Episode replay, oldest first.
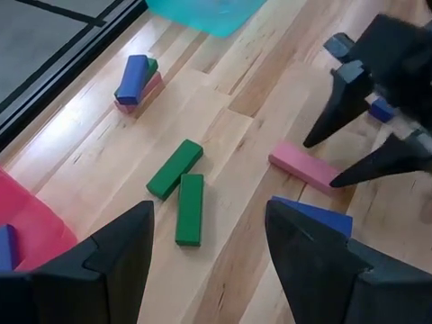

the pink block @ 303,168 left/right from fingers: Right 0.111 m.
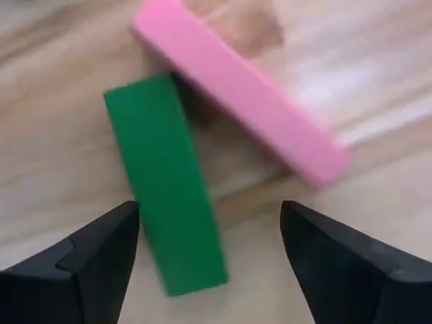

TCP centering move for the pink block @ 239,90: Right 0.006 m, then up 0.046 m.
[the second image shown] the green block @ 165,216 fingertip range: 0.019 m.
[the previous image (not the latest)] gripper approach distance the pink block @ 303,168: 0.187 m.
